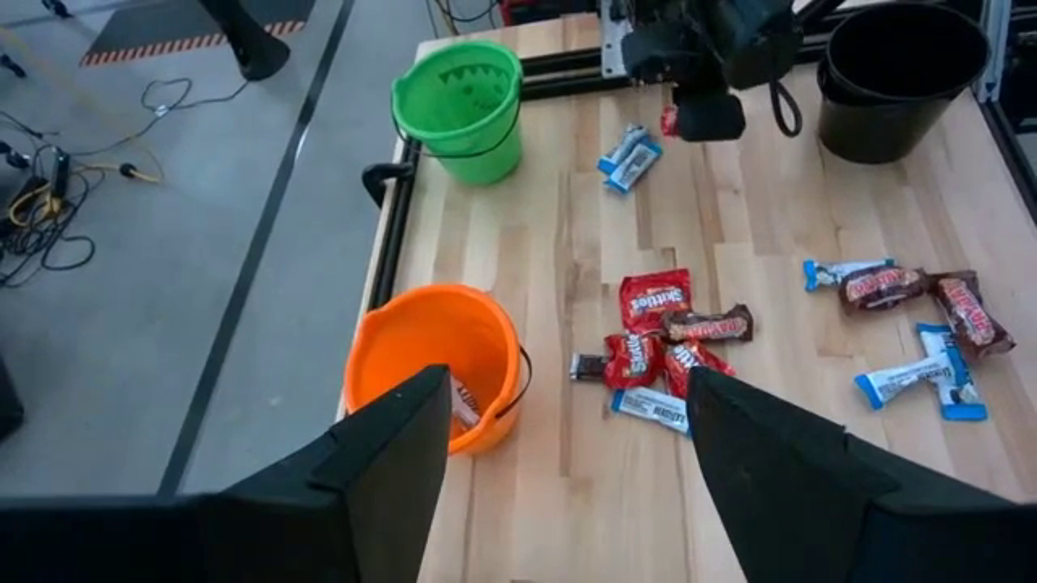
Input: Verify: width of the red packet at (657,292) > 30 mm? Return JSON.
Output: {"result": true}
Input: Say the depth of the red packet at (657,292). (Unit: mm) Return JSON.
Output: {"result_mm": 596}
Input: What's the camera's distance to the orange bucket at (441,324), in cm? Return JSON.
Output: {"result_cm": 55.1}
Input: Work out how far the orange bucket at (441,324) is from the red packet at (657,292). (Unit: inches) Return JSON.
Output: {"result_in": 9.6}
